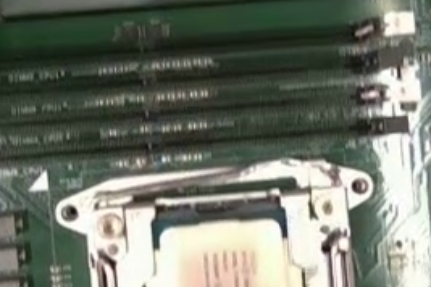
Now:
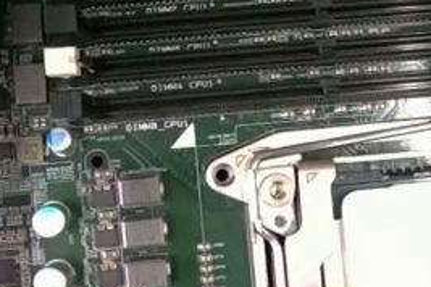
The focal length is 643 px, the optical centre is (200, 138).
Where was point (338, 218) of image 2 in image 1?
[157, 248]
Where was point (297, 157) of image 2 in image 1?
[129, 198]
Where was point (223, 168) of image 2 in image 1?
[70, 207]
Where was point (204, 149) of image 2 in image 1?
[55, 191]
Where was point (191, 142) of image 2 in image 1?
[44, 186]
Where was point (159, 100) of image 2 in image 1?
[18, 153]
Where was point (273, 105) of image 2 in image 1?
[111, 156]
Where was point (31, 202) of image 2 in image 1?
out of view
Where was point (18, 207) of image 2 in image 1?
out of view
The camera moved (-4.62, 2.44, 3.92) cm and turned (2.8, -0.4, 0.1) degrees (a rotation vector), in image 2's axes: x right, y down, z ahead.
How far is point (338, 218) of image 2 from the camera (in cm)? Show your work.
In image 1: (157, 248)
Lens distortion: small
Without the rotation = (157, 248) rotated by (-2.8, 0.4, -0.1) degrees = (161, 281)
Disparity in x = 161 − 338 = -177 px
Pixels from centre = 161 − 200 = -39 px
Depth = (focal length × move right − pixels from centre × move ahead) ÷ disparity = (643 × (-4.62) − (-39) × 3.92) ÷ (-177) = (-2970.66 − (-152.88)) ÷ (-177) = -2817.78 ÷ (-177) = 15.9 cm
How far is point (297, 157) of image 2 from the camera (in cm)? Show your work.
In image 1: (129, 198)
Lens distortion: small
Without the rotation = (129, 198) rotated by (-2.8, 0.4, -0.1) degrees = (133, 230)
Disparity in x = 133 − 297 = -164 px
Pixels from centre = 133 − 200 = -67 px
Depth = (focal length × move right − pixels from centre × move ahead) ÷ disparity = (643 × (-4.62) − (-67) × 3.92) ÷ (-164) = (-2970.66 − (-262.64)) ÷ (-164) = -2708.02 ÷ (-164) = 16.5 cm
